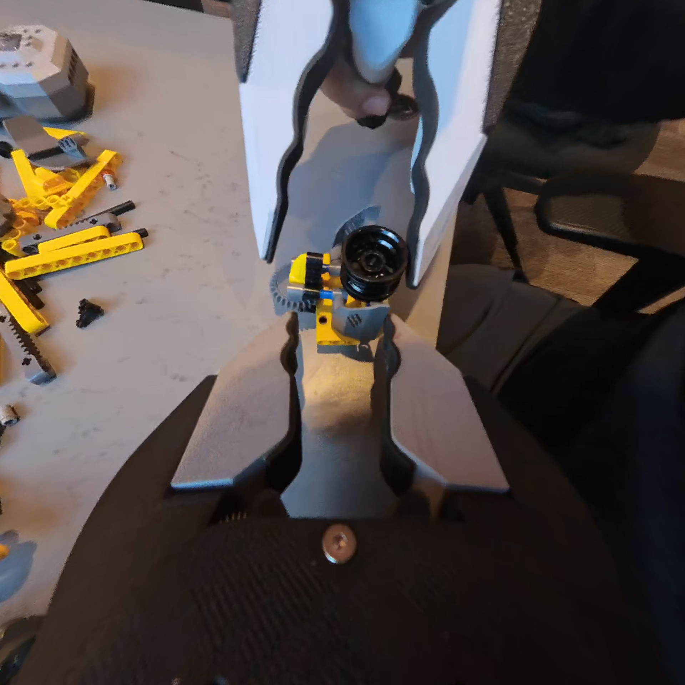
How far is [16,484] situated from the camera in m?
0.137

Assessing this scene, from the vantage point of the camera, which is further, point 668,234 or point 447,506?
point 668,234

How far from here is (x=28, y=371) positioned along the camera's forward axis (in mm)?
147

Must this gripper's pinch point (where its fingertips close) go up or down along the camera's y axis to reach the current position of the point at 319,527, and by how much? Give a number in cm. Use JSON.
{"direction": "down", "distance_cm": 4.8}

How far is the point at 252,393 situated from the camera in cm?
8.6

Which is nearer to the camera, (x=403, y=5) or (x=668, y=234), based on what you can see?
(x=403, y=5)

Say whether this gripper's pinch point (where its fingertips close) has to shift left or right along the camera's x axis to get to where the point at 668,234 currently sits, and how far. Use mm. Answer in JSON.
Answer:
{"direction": "right", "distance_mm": 290}

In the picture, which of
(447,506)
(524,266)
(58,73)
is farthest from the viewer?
(524,266)

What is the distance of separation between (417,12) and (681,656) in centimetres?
27.3

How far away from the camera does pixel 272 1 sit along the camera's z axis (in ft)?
0.323

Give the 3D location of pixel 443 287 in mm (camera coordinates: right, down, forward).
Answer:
(65, -36, 186)

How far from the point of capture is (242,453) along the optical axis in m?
0.069

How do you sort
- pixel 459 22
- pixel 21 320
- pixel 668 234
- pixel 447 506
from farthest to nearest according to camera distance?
pixel 668 234 > pixel 21 320 > pixel 459 22 > pixel 447 506

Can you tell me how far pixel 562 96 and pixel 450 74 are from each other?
0.191m

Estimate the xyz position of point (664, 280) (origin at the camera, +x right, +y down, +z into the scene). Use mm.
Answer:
(350, -67, 312)

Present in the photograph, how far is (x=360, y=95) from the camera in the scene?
0.148 metres

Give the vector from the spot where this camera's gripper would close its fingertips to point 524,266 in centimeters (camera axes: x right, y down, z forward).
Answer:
(58.9, -23.2, 77.9)

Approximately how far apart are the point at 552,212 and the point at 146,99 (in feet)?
1.220

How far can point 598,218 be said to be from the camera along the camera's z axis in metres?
0.265

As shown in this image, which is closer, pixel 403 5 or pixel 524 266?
pixel 403 5

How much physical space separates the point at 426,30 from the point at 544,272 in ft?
3.742

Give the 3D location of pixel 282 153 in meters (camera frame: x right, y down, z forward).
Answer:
(-0.024, -0.075, 0.113)

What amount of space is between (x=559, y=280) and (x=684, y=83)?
3.164 ft

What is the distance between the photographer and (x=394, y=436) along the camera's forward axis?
0.240ft

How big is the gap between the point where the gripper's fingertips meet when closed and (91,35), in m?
0.370

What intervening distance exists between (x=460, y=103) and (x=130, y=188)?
0.217m

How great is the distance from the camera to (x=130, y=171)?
208mm
